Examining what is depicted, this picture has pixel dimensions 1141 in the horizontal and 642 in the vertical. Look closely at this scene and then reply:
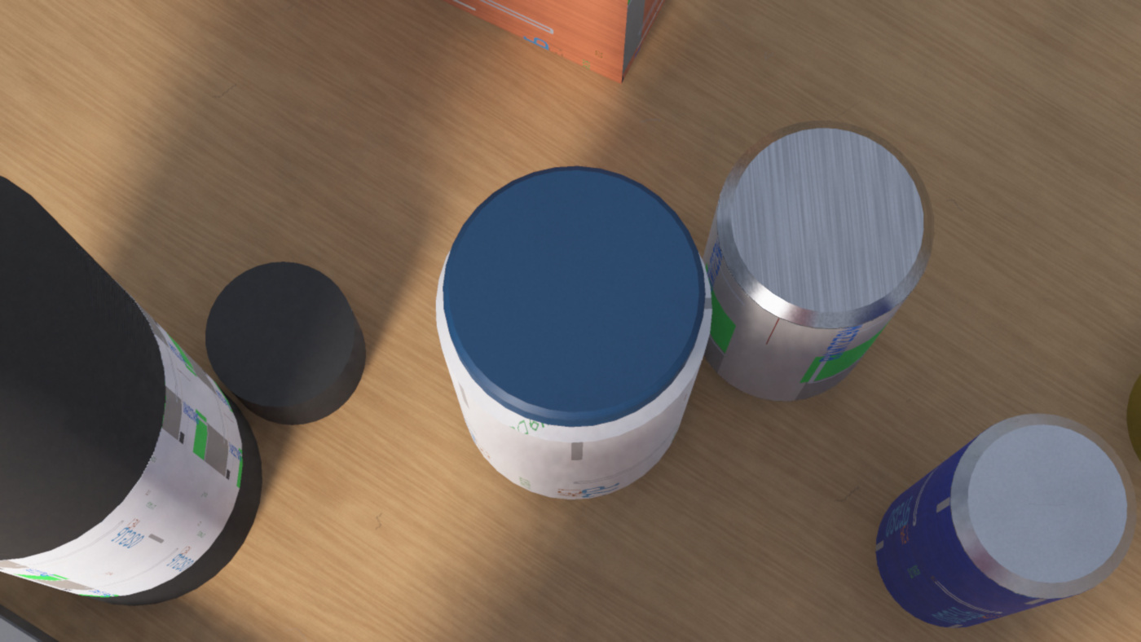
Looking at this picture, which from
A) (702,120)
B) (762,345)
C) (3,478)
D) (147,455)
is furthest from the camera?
(702,120)

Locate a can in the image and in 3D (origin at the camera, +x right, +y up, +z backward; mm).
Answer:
[812, 257], at (72, 19, -523)

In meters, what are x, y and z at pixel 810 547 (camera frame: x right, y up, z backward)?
(0.086, -0.081, -0.624)

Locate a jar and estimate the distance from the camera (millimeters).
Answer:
(573,328), 493 millimeters

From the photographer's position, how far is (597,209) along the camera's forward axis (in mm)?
501

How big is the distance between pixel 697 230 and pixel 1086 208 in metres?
0.15

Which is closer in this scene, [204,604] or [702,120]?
[204,604]

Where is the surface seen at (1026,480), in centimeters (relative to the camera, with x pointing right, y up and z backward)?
(12.9, -4.5, -49.5)

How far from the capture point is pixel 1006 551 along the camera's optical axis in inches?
19.29

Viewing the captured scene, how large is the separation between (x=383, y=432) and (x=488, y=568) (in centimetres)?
6.3

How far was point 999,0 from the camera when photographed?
2.211ft

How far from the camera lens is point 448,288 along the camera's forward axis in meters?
0.50

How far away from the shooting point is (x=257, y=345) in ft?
1.99

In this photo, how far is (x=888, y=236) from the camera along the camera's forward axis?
52.4cm

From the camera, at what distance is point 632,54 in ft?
2.16

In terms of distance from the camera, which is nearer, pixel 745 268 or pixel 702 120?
pixel 745 268

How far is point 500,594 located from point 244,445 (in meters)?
0.10

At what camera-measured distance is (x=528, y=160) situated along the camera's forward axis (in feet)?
2.16

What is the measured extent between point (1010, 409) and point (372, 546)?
0.24 m
